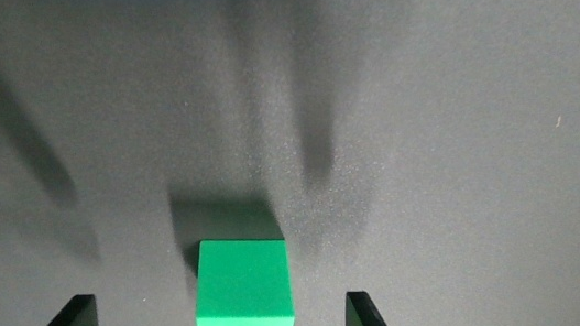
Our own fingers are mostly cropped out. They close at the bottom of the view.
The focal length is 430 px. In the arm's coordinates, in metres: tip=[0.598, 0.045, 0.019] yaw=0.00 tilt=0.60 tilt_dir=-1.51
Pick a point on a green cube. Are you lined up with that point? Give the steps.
Green cube: pixel (243, 300)
Where the gripper would land if lowered straight down: (223, 321)
Error right in the image ~ 0.008 m
Error up in the image ~ 0.017 m
Image right, in the arm's axes = (cos(yaw), sin(yaw)) = (cos(0.00), sin(0.00)) = (1.000, 0.000)
Image up, in the arm's axes = (-sin(yaw), cos(yaw)) = (0.000, 1.000)
Move = error right * image right + error up * image up = 0.008 * (1.000, 0.000) + 0.017 * (0.000, 1.000) = (0.008, 0.017) m
Goal = tip + move = (0.598, 0.045) + (0.008, 0.017) = (0.606, 0.062) m
Distance to move = sqrt(0.008**2 + 0.017**2) = 0.019 m
Lined up (within 0.02 m)? 0.019 < 0.02, so yes
